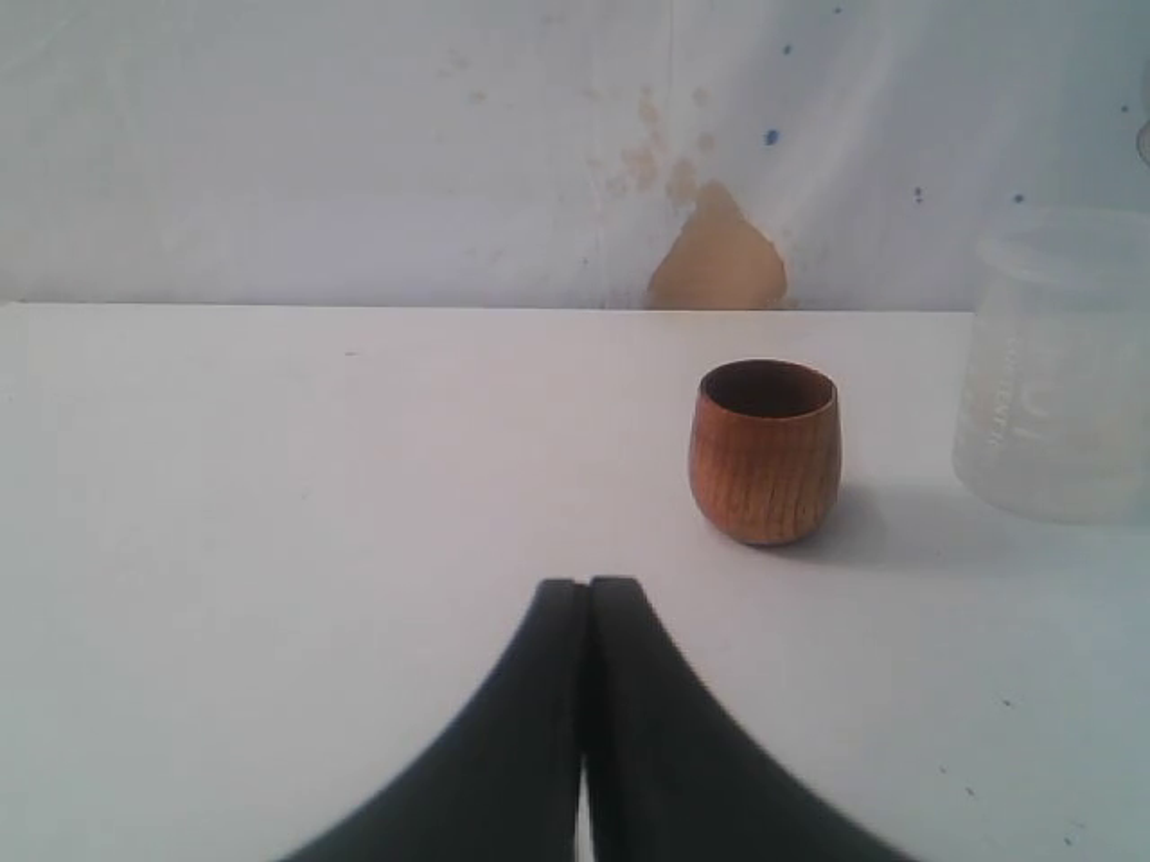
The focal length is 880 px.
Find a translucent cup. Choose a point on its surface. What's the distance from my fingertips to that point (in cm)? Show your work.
Where the fingertips would meet: at (584, 627), depth ≈ 12.0 cm
Translucent cup: at (1061, 378), depth ≈ 43.5 cm
Ahead = object depth - fingertip depth = 43.5 - 12.0 = 31.5 cm
Right of the fingertips ≈ 23.6 cm
Down from the fingertips ≈ -3.9 cm
Total distance = √(ahead² + right² + down²) = √(31.5² + 23.6² + (-3.9)²) = 39.6 cm
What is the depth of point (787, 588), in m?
0.421
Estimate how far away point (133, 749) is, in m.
0.349
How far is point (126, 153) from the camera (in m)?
0.724
